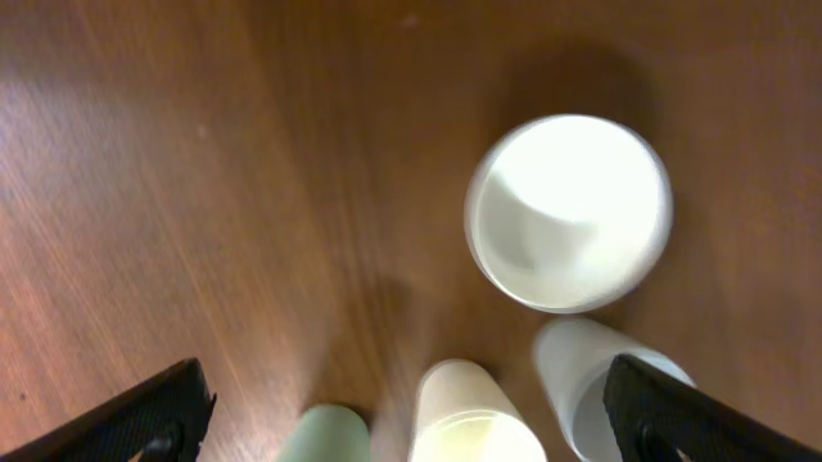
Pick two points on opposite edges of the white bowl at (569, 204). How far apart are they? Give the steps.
Physical size: about 12.2 cm
Opposite edges: (568, 114), (568, 312)
Size in pixels = 312 - 114 = 198 px
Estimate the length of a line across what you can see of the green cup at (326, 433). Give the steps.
Physical size: about 5.4 cm
Opposite edges: (293, 433), (367, 433)
Size in pixels = 367 - 293 = 74 px
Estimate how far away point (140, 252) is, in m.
0.29
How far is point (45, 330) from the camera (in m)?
0.30
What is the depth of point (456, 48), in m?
0.28
